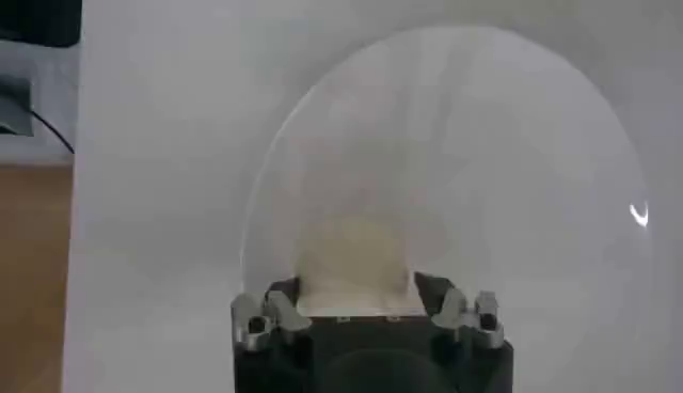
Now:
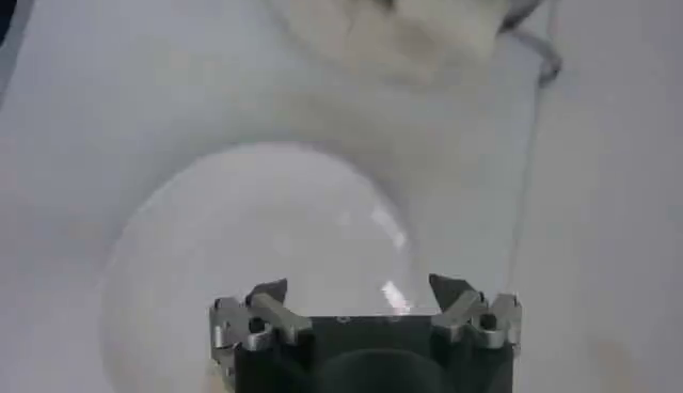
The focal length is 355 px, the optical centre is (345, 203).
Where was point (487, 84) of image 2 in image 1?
out of view
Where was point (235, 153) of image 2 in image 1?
[384, 50]
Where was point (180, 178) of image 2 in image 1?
[318, 98]
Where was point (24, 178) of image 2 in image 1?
[127, 129]
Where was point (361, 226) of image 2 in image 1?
[567, 138]
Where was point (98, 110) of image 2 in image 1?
[196, 22]
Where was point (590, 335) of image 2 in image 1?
out of view
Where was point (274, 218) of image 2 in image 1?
[446, 141]
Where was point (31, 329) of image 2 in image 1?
[173, 320]
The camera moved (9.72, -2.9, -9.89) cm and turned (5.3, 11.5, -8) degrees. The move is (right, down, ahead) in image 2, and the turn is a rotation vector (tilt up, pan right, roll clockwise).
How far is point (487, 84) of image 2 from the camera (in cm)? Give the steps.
In image 1: out of view, so can't triangulate
Depth by eye: about 48.3 cm
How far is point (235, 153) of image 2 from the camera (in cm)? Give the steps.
In image 1: (384, 50)
Lens distortion: small
Without the rotation = (384, 50) rotated by (-5.3, -11.5, 8) degrees = (330, 90)
Parallax in x = 330 - 235 = 95 px
Pixels from centre = 330 - 345 = -15 px
Depth = (focal length * move right - pixels from centre * move ahead) / parallax = (355 * 9.72 - (-15) * (-9.89)) / 95 = (3450.6 - 148.35) / 95 = 3302.25 / 95 = 34.8 cm
